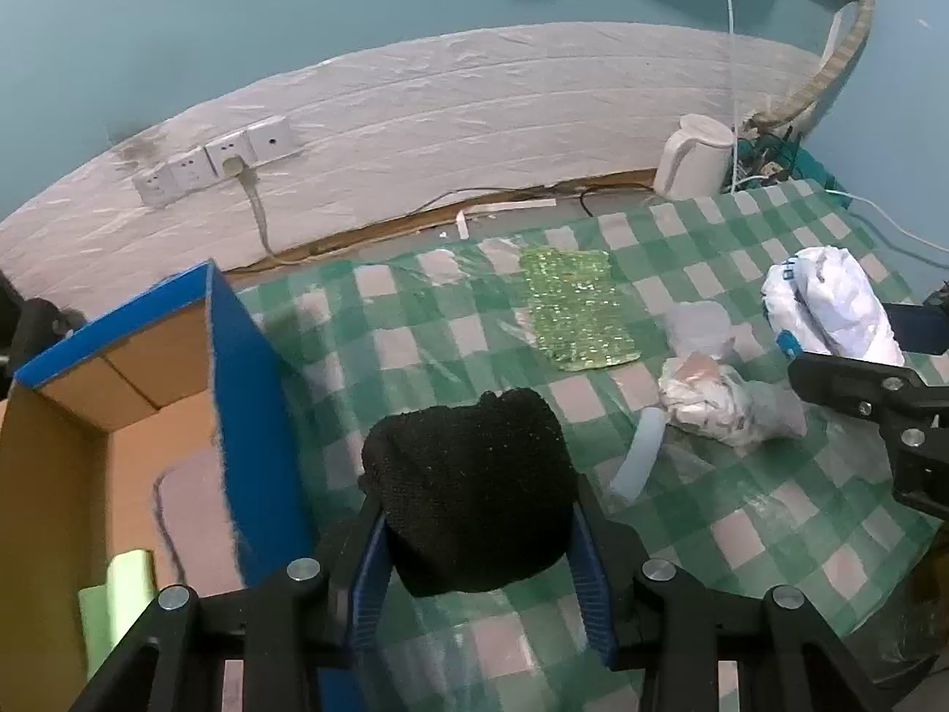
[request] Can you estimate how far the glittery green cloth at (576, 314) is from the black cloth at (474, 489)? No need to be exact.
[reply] around 25 cm
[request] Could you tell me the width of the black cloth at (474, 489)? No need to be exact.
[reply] around 5 cm
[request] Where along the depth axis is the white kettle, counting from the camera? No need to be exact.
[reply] around 74 cm
